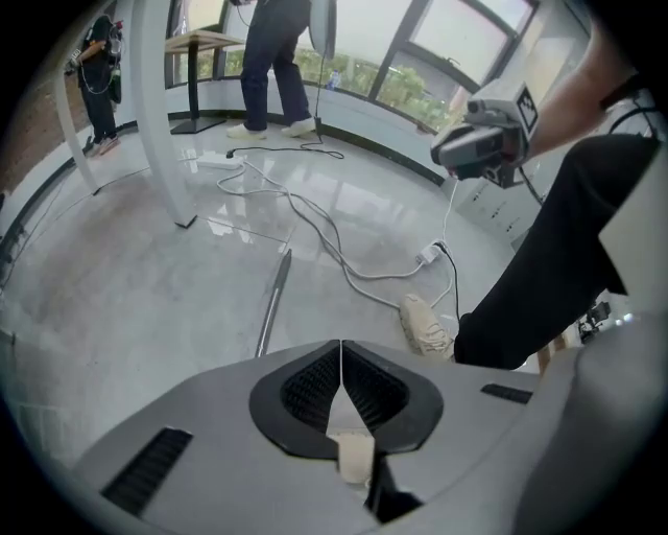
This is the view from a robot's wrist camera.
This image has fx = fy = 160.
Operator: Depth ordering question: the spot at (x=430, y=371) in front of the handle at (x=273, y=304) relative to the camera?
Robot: yes
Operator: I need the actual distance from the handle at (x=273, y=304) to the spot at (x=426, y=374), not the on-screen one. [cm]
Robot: around 31 cm
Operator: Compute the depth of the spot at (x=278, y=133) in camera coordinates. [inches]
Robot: around 34 in
